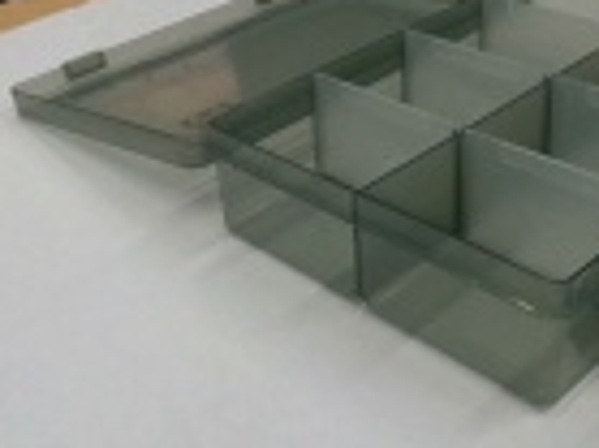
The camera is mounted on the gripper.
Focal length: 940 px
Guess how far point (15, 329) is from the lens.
That's 28.1 centimeters.
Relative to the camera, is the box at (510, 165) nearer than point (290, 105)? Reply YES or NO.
YES.
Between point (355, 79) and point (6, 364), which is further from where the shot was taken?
Point (355, 79) is further.
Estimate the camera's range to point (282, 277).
I'd estimate 29.5 centimeters.
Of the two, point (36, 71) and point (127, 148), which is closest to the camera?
Point (127, 148) is closer to the camera.
